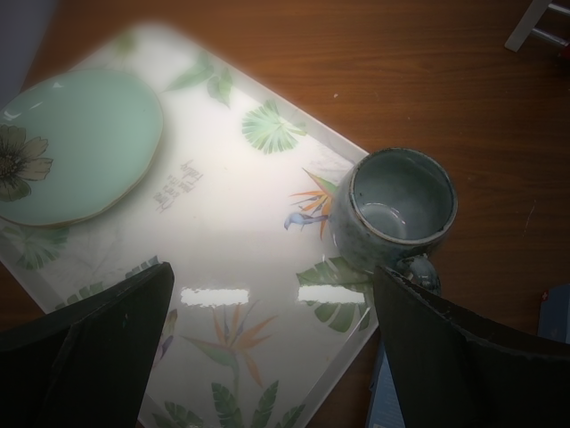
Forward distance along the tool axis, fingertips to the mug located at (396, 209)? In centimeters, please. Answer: 14.2
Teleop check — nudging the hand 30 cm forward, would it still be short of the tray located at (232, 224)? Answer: No.
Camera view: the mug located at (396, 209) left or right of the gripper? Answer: right
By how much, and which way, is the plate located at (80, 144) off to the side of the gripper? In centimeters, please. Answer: left 21.8
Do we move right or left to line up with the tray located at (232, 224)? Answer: left
